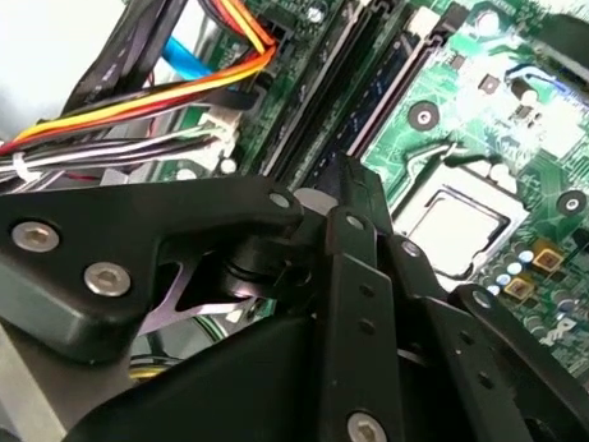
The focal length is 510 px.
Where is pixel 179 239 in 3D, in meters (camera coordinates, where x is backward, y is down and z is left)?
(-0.091, 0.003, 0.021)

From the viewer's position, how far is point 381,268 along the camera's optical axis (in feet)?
0.392

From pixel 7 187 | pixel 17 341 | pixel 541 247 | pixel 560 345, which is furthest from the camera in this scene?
pixel 560 345

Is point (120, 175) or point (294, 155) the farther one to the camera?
point (120, 175)

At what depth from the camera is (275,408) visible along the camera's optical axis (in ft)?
0.229

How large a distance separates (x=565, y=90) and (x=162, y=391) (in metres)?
0.161

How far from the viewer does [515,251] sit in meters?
0.217

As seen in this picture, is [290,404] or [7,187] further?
[7,187]

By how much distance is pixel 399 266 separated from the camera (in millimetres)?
116

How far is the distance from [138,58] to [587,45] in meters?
0.118

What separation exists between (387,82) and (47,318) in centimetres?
12.9

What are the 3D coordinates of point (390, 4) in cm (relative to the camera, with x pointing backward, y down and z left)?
(-15.6, -6.8, -3.0)

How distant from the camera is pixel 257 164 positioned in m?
0.196

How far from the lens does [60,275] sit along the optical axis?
70mm

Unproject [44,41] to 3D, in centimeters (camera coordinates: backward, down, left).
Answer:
(-20.5, -7.2, 10.0)

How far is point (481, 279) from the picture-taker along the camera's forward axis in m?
0.224

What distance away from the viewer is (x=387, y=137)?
19.7cm

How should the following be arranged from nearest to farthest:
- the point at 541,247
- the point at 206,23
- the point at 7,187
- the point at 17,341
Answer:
the point at 17,341 < the point at 7,187 < the point at 206,23 < the point at 541,247

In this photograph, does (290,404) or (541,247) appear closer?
(290,404)

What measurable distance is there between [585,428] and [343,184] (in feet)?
0.278

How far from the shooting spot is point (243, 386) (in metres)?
0.071

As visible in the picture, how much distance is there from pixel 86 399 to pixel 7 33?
0.189m

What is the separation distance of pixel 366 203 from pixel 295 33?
0.075m
